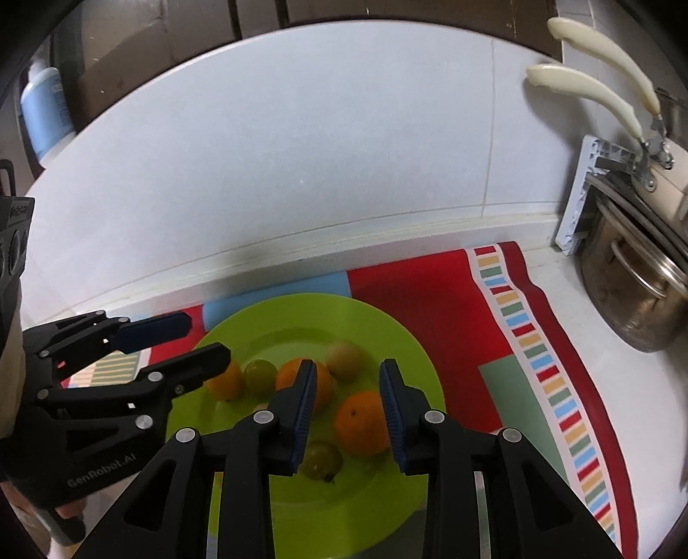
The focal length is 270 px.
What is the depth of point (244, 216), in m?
0.212
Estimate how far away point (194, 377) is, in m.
0.104
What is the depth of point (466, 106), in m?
0.165
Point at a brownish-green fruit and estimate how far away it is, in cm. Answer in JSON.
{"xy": [345, 360], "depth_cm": 17.8}
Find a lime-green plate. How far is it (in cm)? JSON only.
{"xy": [342, 517], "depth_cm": 11.7}
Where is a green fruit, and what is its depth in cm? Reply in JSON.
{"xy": [259, 373], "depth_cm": 17.8}
